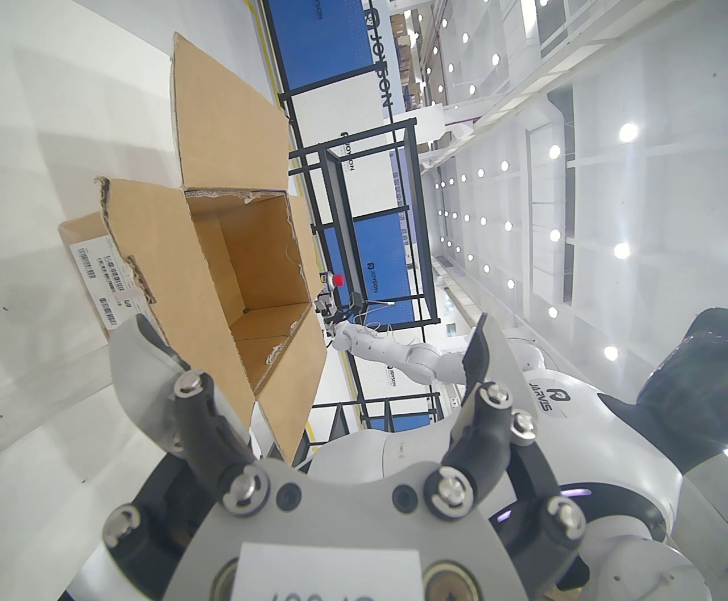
[request] What's nearer the camera in this picture, the box near x=243, y=272 or the spot at pixel x=384, y=76? Answer in JSON.
[reply] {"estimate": "box near x=243, y=272"}
[request] What's the distance to the spot at pixel x=239, y=230 from the camera position in mm? Roughly is fine. Answer in JSON.
[reply] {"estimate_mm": 538}
[request] Please tell me whether the spot at pixel x=143, y=168 or the spot at pixel x=233, y=276 is farther from the camera. Answer in JSON.
[reply] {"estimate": "spot at pixel x=233, y=276"}
